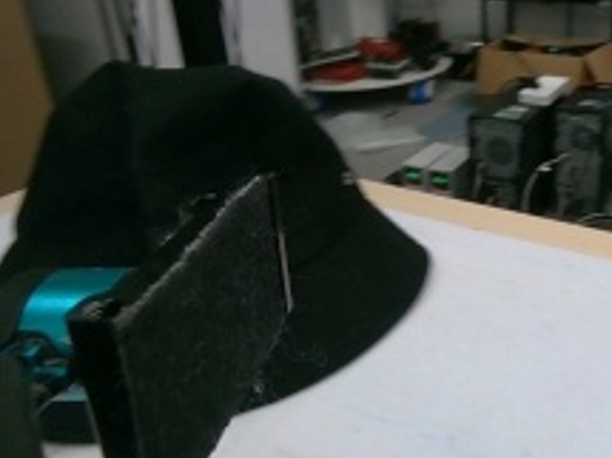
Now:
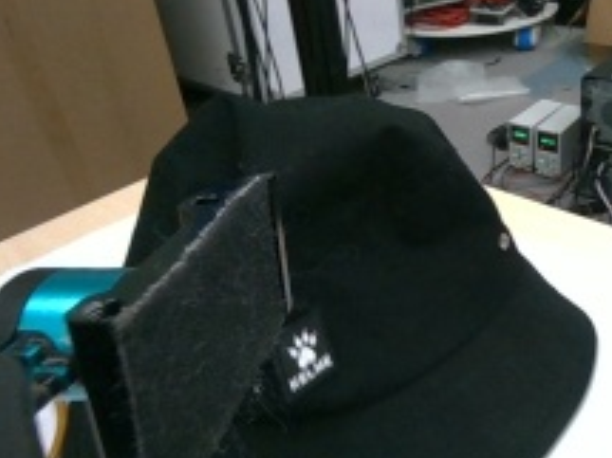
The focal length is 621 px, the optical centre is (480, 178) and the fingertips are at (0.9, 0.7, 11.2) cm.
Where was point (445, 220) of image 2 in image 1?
[297, 157]
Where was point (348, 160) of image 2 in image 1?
[216, 105]
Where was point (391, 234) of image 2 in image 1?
[253, 168]
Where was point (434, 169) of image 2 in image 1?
[285, 115]
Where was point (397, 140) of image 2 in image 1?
[255, 90]
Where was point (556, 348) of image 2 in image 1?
[391, 262]
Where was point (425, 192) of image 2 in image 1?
[280, 134]
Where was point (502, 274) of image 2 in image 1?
[346, 204]
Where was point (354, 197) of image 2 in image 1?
[222, 137]
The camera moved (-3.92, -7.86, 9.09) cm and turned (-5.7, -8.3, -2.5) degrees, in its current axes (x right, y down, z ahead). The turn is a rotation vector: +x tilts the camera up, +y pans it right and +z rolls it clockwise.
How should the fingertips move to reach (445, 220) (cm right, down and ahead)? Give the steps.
Match in image 1: (297, 157)
Lens distortion: small
With the camera's turn undone = (297, 157) rotated by (5.7, 8.3, 2.5) degrees = (393, 90)
Shift in y = 90 - 220 = -130 px
Pixels from centre = 90 - 178 = -88 px
Depth = (focal length × move down - pixels from centre × move ahead) / shift = (621 × (-7.86) - (-88) × 9.09) / (-130) = (-4881.06 - (-799.92)) / (-130) = -4081.14 / (-130) = 31.4 cm
Right of the camera = (x - centre x) × depth / focal length = (445 - 480) × 31.4 / 621 = -1.8 cm
Down from the camera = (y - centre y) × depth / focal length = (220 - 178) × 31.4 / 621 = 2.1 cm
Offset = (right, down, depth) - fingertips = (-1.8, 2.1, 31.4) - (0.9, 0.7, 11.2) = (-2.7, 1.4, 20.2) cm
Between the fingers? no
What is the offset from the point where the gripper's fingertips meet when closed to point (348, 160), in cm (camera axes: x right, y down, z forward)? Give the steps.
Match in image 1: (216, 105)
Lens distortion: small
With the camera's turn undone = (216, 105) rotated by (5.7, 8.3, 2.5) degrees = (318, 37)
Shift in y = 37 - 160 = -123 px
Pixels from centre = 37 - 178 = -141 px
Depth = (focal length × move down - pixels from centre × move ahead) / shift = (621 × (-7.86) - (-141) × 9.09) / (-123) = (-4881.06 - (-1281.69)) / (-123) = -3599.37 / (-123) = 29.3 cm
Right of the camera = (x - centre x) × depth / focal length = (348 - 480) × 29.3 / 621 = -6.2 cm
Down from the camera = (y - centre y) × depth / focal length = (160 - 178) × 29.3 / 621 = -0.8 cm
Offset = (right, down, depth) - fingertips = (-6.2, -0.8, 29.3) - (0.9, 0.7, 11.2) = (-7.1, -1.5, 18.1) cm
Between the fingers? no
